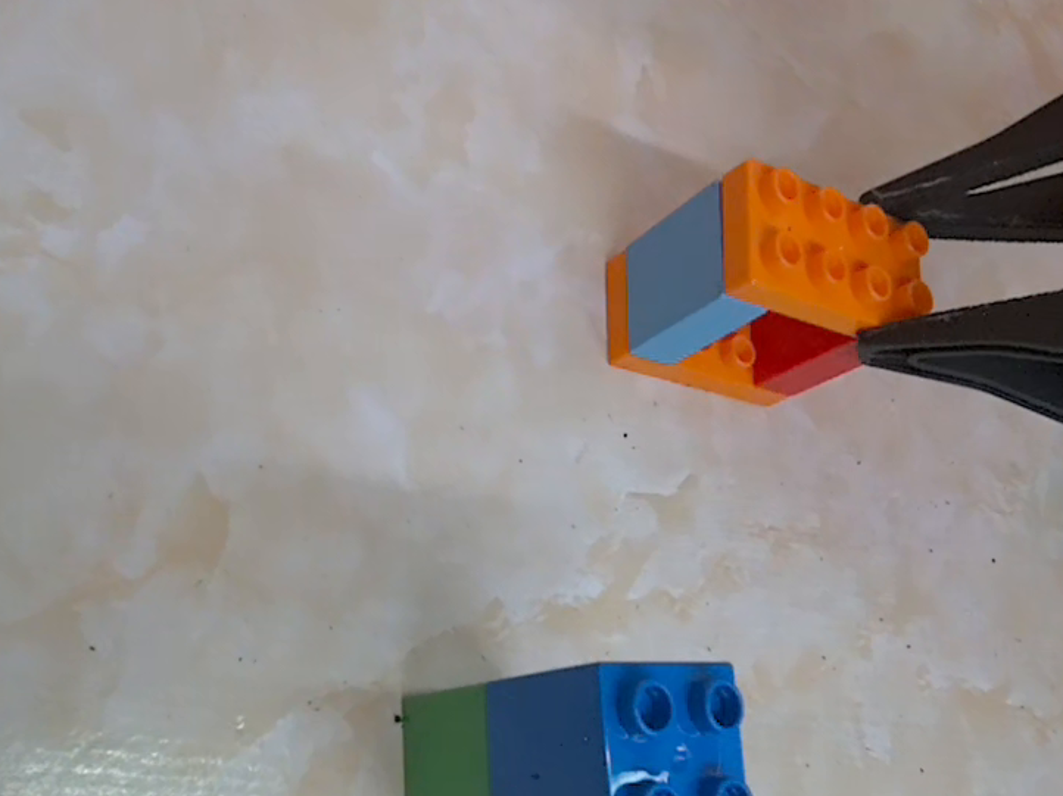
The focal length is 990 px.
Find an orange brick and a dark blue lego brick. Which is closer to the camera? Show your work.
Orange brick: pixel (817, 261), depth ≈ 24.9 cm
Dark blue lego brick: pixel (611, 739), depth ≈ 16.7 cm
Comparison: 16.7 < 24.9
Answer: dark blue lego brick
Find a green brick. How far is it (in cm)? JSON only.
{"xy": [445, 721], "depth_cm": 21.6}
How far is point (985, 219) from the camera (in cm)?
26.2
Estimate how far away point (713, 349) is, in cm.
29.3
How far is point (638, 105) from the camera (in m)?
0.319
